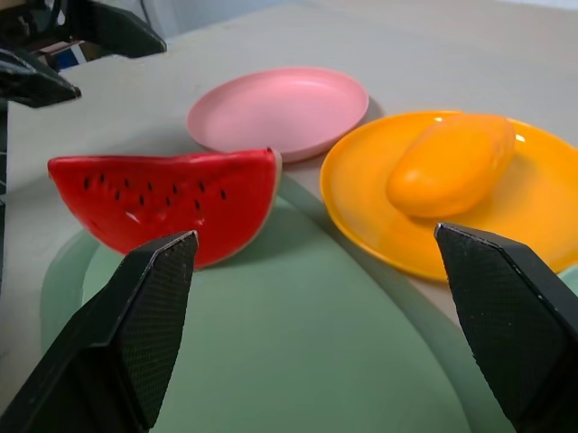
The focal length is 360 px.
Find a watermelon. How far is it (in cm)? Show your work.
Location: (131, 200)
Endpoints: (73, 213), (271, 206)
Size in the image = √((271 − 73)² + (213 − 206)²) = 198 px
Actual size ≈ 12.2 cm
Distance from the camera = focal length × actual size / size in the image = 360 × 12.2 / 198 = 22.2 cm
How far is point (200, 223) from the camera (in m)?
0.22
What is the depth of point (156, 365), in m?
0.07
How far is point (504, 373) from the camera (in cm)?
7.1
